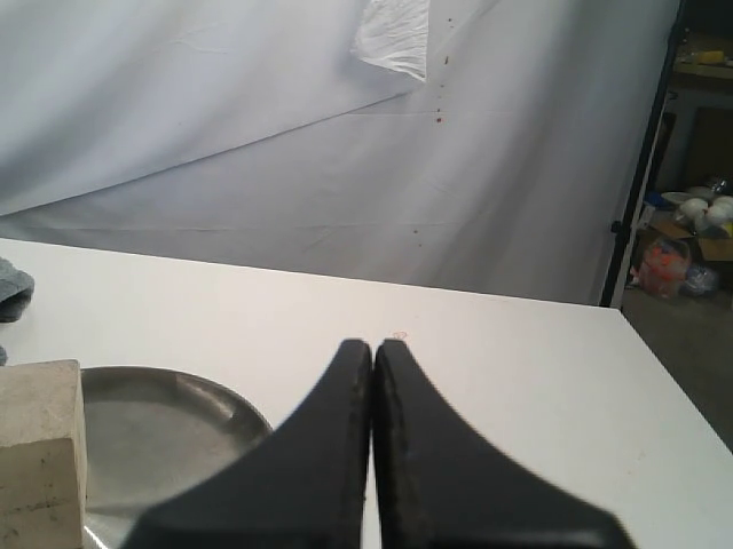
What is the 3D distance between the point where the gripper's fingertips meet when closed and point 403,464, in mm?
51

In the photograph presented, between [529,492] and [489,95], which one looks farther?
[489,95]

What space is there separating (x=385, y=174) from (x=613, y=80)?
1.638 ft

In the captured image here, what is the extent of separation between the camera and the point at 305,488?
0.062 meters

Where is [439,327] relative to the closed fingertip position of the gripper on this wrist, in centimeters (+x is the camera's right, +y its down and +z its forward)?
(8.0, 5.0, 50.2)

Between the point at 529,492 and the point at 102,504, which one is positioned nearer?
the point at 529,492

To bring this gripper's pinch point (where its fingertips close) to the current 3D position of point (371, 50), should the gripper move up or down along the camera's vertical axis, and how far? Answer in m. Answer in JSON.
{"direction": "up", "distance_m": 0.422}

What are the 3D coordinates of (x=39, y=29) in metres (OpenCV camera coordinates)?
(-0.626, -0.429, 1.094)

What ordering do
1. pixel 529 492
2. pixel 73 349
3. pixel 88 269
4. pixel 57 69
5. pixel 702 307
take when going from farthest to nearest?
pixel 702 307 > pixel 57 69 > pixel 88 269 > pixel 73 349 > pixel 529 492

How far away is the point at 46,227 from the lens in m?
1.243

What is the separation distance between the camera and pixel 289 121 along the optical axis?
117.9 centimetres

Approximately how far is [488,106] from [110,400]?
95.8 cm

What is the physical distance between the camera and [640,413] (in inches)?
20.19

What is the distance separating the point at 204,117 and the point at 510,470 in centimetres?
119.3

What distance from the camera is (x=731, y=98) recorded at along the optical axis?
3378 millimetres

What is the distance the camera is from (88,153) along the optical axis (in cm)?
118.1

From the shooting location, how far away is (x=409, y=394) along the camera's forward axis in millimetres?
91

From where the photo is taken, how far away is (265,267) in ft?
4.222

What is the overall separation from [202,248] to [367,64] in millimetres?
539

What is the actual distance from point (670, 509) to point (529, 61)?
94.2 cm

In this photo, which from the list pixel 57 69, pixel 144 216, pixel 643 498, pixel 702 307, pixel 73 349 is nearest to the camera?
pixel 643 498

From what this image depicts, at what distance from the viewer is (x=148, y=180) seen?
121.0 centimetres

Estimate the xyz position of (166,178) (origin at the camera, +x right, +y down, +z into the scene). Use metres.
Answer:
(-0.425, -0.156, 1.211)

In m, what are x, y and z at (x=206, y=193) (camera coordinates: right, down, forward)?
(-0.344, -0.126, 1.226)

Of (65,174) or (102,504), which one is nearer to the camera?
(102,504)

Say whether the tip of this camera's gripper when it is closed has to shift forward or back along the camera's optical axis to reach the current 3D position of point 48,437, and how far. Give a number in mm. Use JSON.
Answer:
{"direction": "forward", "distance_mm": 173}

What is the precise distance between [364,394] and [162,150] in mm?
1197
